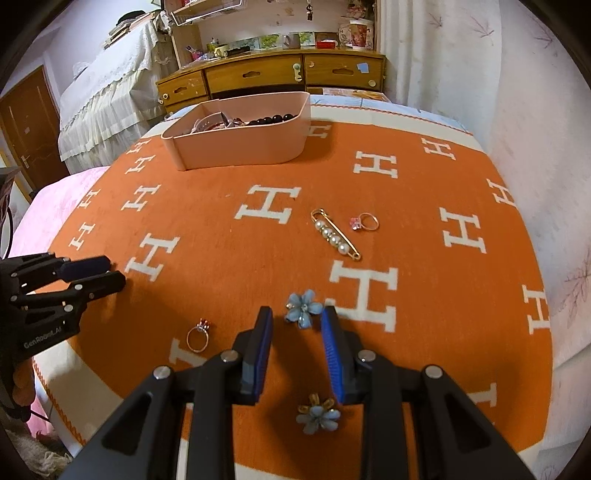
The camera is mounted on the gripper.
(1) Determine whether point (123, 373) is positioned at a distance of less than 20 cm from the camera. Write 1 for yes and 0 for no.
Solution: 1
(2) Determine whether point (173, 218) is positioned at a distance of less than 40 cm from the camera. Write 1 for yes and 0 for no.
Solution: 1
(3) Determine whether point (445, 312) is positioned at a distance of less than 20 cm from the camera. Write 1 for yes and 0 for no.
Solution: 1
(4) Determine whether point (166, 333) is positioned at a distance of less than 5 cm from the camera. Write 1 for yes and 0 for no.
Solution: 0
